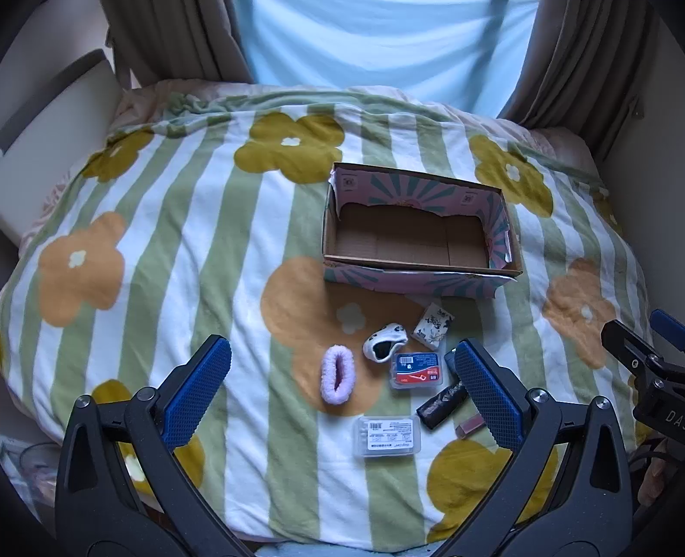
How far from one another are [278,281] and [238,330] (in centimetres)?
7.6

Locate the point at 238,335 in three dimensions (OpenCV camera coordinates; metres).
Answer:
(-0.121, 0.065, 0.287)

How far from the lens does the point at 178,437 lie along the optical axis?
2.35 inches

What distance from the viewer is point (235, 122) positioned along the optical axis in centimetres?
43.0

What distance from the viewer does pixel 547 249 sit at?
1.115 feet

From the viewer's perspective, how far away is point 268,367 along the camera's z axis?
0.277 metres

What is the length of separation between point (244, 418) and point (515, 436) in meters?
0.277

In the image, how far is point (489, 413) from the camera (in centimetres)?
7.6

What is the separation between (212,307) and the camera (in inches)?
11.70

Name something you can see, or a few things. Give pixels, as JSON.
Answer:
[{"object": "lilac scrunchie", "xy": [338, 380]}]

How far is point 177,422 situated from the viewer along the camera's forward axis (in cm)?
6.2

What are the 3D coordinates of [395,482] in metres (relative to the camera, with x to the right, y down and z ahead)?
(0.060, 0.229, 0.231)

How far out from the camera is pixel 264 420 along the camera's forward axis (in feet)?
0.836
